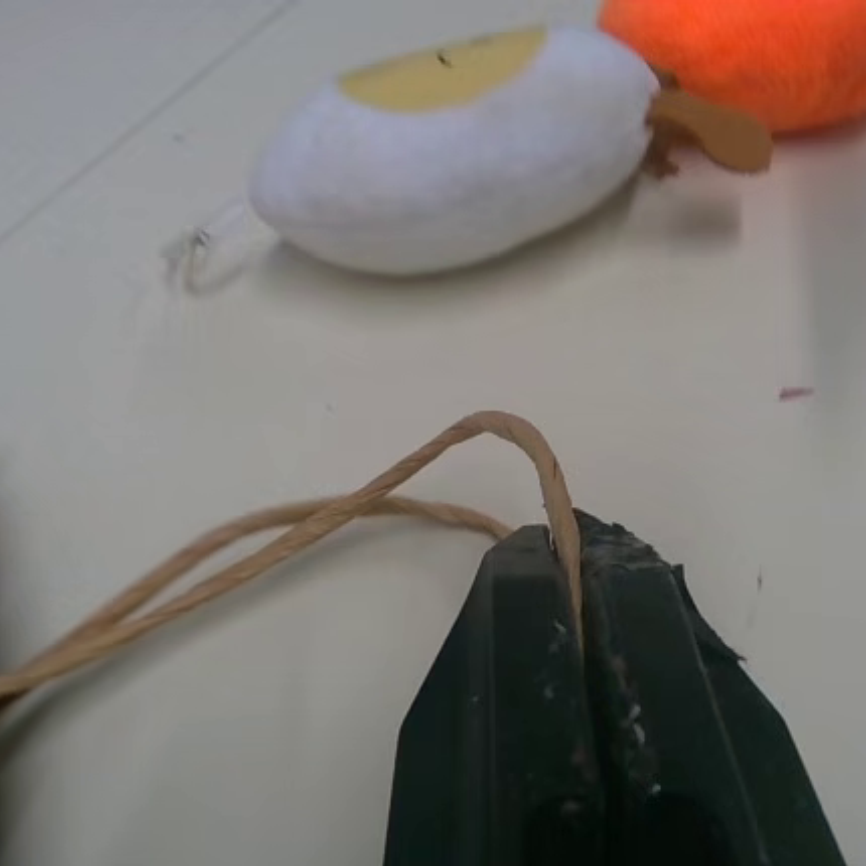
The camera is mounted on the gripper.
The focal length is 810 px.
**From the camera's view, does putting your hand on the left side of the orange plush toy at column 806, row 65 and pushing move the orange plush toy at column 806, row 65 toward the white soft toy at column 448, row 156? Format: JSON**
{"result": "no"}

**Should I tell a person facing the camera to turn to their left from the orange plush toy at column 806, row 65 to find the white soft toy at column 448, row 156? Format: JSON**
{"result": "no"}

